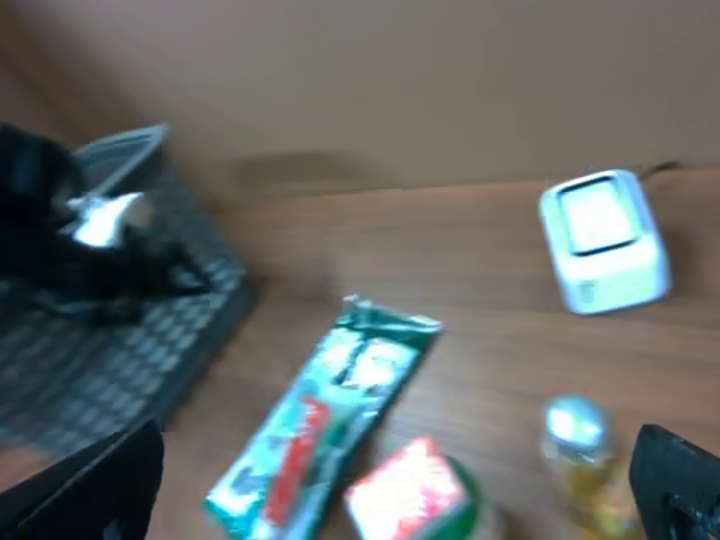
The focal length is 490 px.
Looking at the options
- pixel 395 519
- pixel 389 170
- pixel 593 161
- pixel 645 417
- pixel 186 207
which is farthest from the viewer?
pixel 389 170

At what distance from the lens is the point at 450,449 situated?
46.3 cm

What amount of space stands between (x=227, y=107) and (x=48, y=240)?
49.7cm

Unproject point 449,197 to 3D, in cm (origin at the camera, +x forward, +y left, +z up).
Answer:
(73.9, -13.8, 11.2)

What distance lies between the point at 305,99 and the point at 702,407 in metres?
0.652

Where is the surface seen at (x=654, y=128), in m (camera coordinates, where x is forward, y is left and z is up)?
(0.539, -0.345, 0.166)

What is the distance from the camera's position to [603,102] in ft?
1.789

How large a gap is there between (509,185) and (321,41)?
328 millimetres

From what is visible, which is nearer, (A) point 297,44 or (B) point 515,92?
(B) point 515,92

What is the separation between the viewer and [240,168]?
3.272ft

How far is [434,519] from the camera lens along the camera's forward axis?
0.320m

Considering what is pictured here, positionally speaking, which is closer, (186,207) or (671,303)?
(671,303)

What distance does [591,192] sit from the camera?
0.481m

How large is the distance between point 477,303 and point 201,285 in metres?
0.312

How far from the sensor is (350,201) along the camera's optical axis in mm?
864

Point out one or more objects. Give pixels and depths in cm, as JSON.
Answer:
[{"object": "bottle", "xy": [584, 450], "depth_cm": 26.0}]

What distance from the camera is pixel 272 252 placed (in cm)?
87.1

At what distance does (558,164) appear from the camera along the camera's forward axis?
64.1 centimetres
